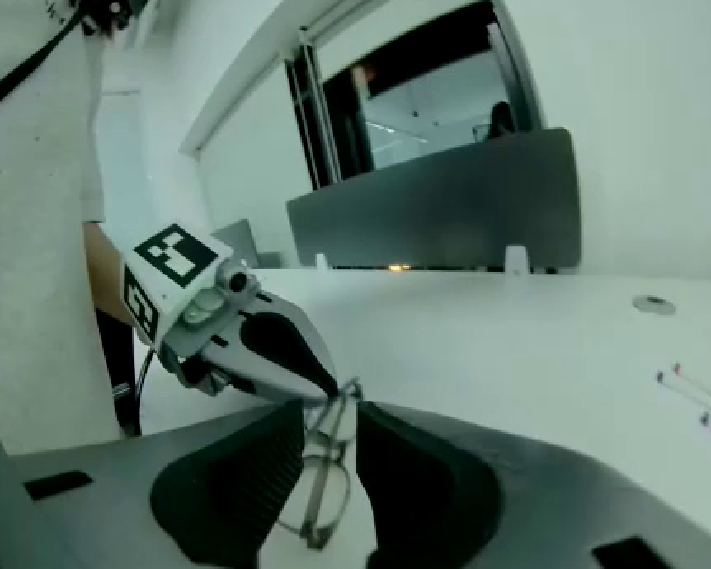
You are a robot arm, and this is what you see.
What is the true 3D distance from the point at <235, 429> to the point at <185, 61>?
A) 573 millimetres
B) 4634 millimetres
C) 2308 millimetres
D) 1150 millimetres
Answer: C
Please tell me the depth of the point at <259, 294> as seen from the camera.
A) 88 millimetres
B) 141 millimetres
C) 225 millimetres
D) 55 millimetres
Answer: C
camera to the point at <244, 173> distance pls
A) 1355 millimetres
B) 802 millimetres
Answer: A
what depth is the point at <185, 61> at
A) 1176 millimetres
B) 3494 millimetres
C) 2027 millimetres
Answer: A
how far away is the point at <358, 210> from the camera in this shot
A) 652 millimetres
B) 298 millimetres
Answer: A
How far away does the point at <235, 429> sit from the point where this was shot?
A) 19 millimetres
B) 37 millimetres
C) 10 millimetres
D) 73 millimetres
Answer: D
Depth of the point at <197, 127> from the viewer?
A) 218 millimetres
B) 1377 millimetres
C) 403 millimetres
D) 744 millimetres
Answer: B
